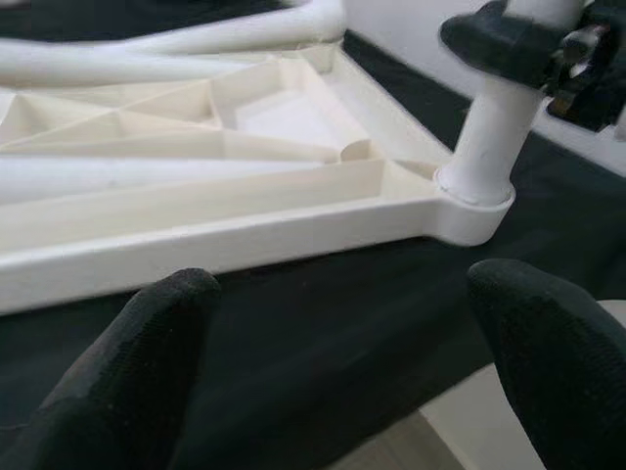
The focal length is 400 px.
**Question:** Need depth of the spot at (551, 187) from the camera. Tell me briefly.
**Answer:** Somewhere near 372 mm.

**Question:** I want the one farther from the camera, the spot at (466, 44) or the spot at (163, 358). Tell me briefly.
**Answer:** The spot at (466, 44), I'd say.

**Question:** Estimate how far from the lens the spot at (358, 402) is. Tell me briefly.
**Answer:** About 219 mm from the camera.

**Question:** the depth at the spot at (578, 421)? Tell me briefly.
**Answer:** About 63 mm.

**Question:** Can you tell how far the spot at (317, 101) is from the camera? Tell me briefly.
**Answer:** Somewhere near 429 mm.

